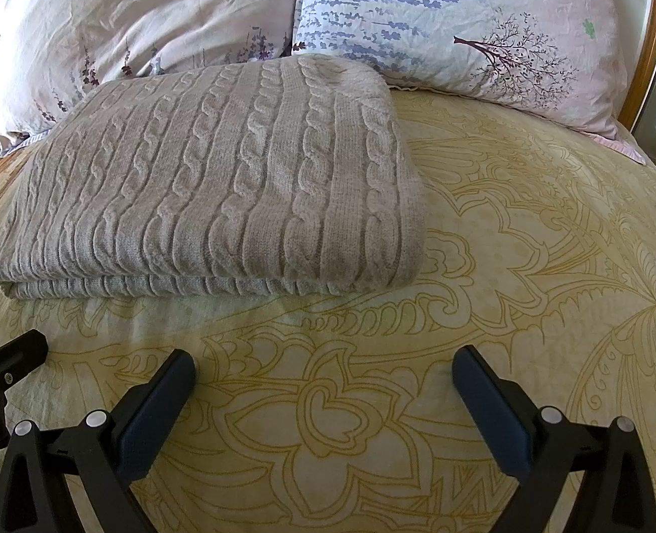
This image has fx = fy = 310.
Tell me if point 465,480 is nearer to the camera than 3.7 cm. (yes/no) no
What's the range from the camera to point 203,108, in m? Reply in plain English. Seen from the camera, point 203,108 lies at a depth of 0.137 m.
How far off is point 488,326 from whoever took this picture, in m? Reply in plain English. In this image, the depth of point 488,326 is roughly 0.115 m.
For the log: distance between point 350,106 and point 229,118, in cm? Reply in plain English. Straight-line distance, point 350,106 to point 229,118: 6.1 cm.
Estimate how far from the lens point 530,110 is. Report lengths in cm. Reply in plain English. Point 530,110 appears at a camera distance of 24.4 cm.
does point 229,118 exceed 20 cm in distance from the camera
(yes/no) no
